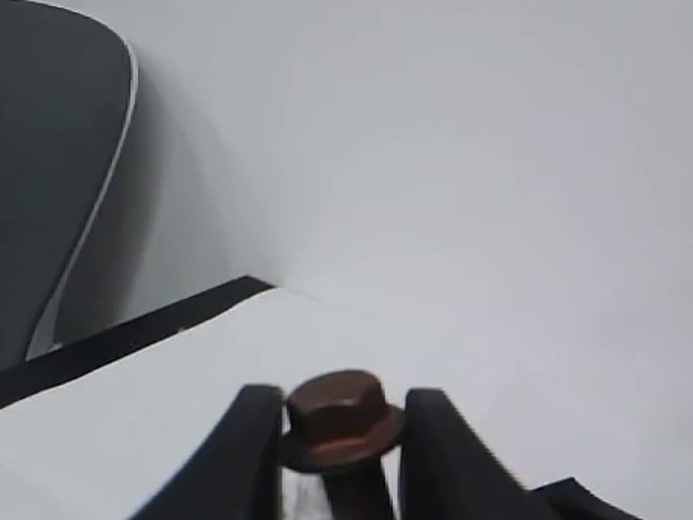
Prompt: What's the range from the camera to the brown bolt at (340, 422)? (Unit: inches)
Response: It's about 4.2in away.

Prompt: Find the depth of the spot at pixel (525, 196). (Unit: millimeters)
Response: It's 647mm away.

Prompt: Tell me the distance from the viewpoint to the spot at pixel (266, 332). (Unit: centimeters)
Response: I'd estimate 71.1cm.

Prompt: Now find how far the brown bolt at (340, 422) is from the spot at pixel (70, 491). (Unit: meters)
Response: They're about 0.427m apart.

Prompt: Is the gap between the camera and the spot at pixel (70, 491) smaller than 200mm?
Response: no

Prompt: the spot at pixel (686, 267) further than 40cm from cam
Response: yes

